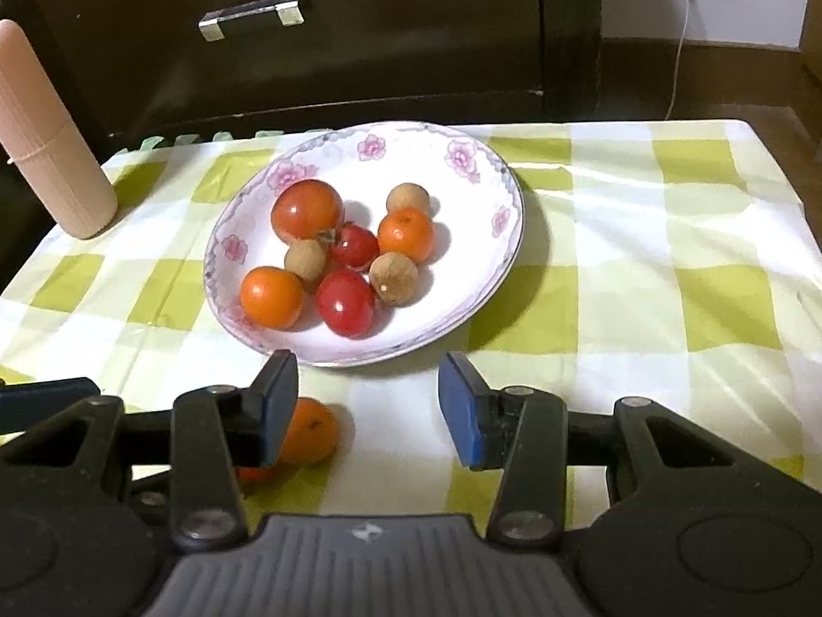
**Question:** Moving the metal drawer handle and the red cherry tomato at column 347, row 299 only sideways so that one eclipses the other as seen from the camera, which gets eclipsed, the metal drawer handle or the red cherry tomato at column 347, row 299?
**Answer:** The metal drawer handle

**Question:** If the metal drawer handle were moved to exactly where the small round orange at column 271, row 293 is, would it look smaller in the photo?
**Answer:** No

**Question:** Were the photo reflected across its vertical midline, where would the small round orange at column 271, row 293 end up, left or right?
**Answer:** Right

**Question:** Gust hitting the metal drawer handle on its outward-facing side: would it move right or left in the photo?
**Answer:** Right

